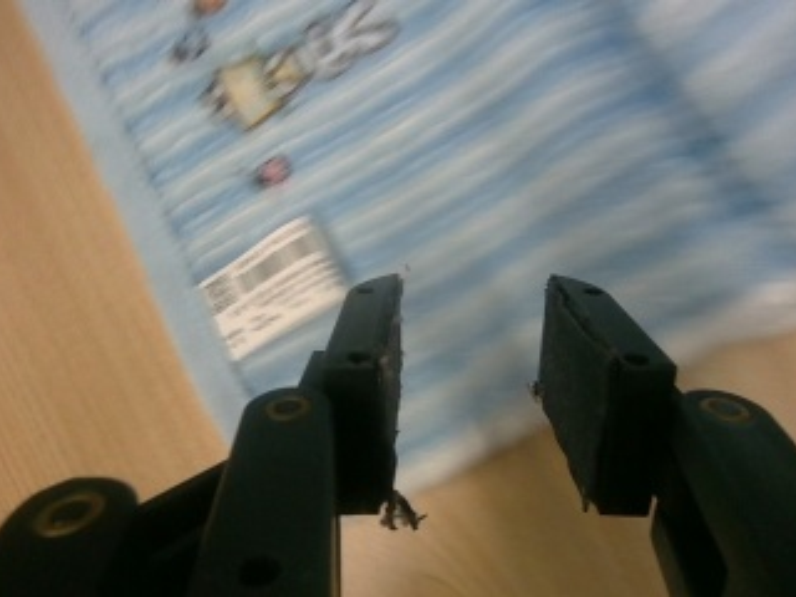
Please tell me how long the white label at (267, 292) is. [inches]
Around 1.6 in.
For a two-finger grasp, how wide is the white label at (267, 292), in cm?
Around 2.8 cm.
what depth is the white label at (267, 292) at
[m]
Around 0.161 m.
